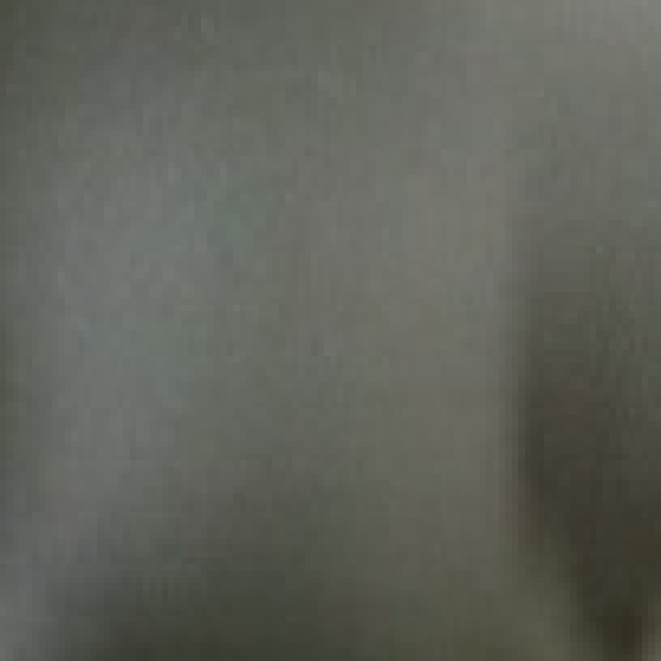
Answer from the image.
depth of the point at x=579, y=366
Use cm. 8.9 cm
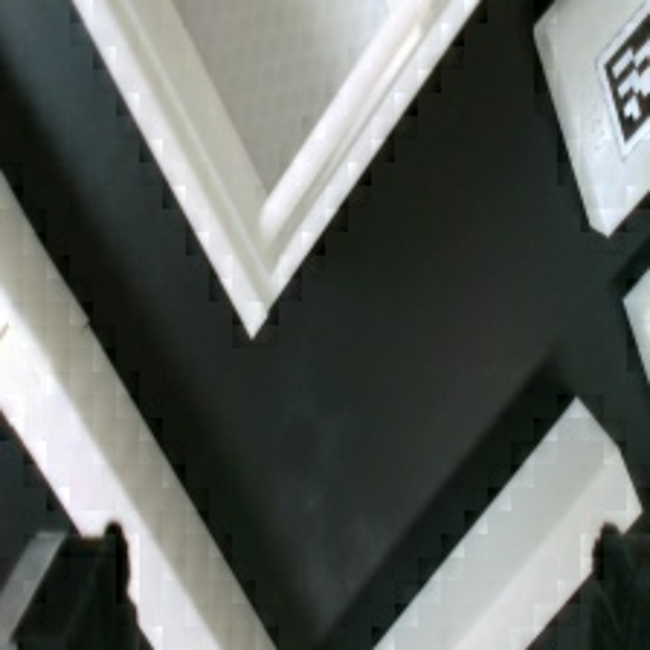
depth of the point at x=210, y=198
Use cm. 12.8 cm
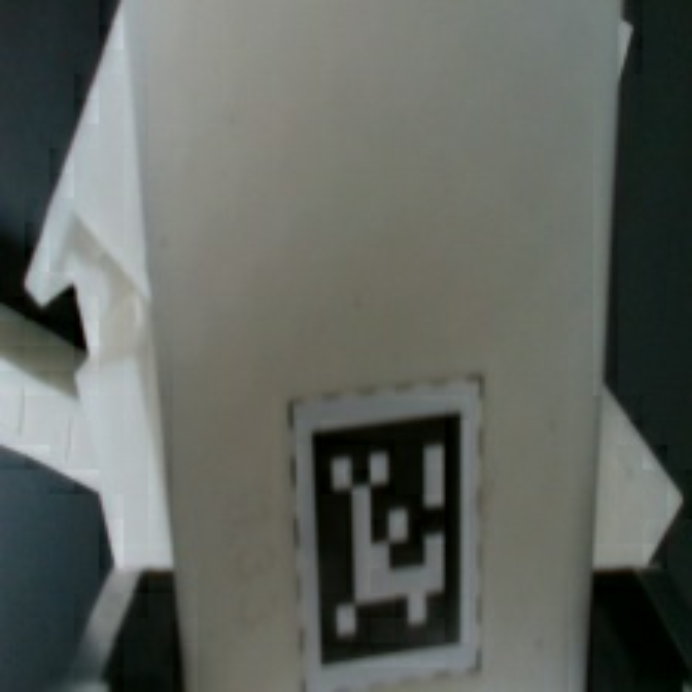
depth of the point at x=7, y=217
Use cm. 20.8 cm
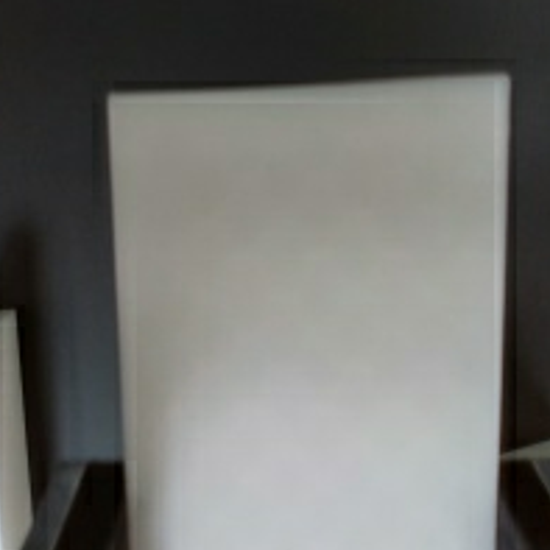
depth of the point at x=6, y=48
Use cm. 23.6 cm
